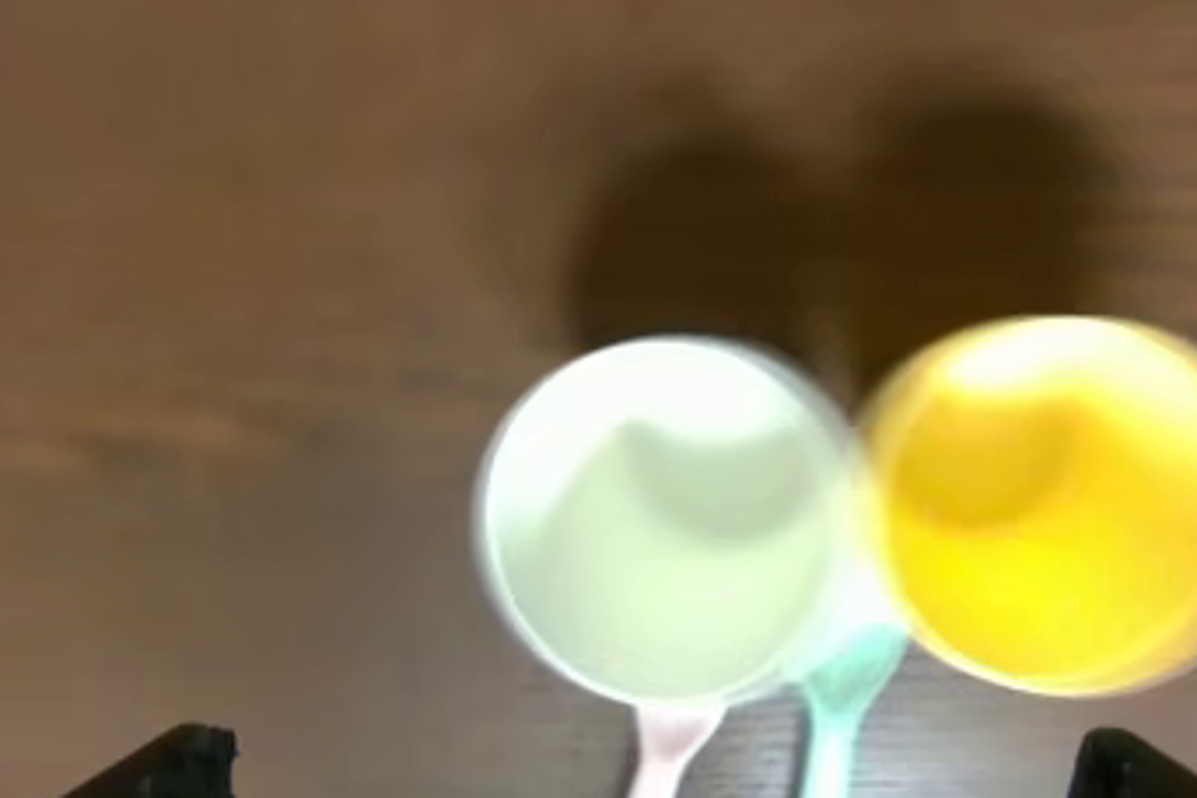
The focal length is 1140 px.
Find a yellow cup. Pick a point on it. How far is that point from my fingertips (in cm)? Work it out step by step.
Where the fingertips would meet: at (622, 789), depth ≈ 9.5 cm
Yellow cup: at (1083, 502), depth ≈ 28.8 cm
Ahead = object depth - fingertip depth = 28.8 - 9.5 = 19.3 cm
Right of the fingertips ≈ 11.5 cm
Down from the fingertips ≈ -0.5 cm
Total distance = √(ahead² + right² + down²) = √(19.3² + 11.5² + (-0.5)²) = 22.5 cm
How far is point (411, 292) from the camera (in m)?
0.315
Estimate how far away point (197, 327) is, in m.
0.321
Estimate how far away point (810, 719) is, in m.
0.320
